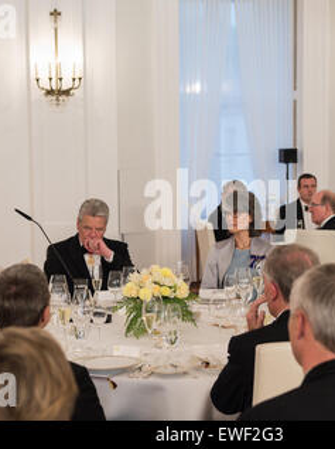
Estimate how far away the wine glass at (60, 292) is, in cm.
339.1
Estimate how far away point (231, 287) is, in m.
3.786
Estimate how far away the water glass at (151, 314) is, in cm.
321.4
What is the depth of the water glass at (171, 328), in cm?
310.2
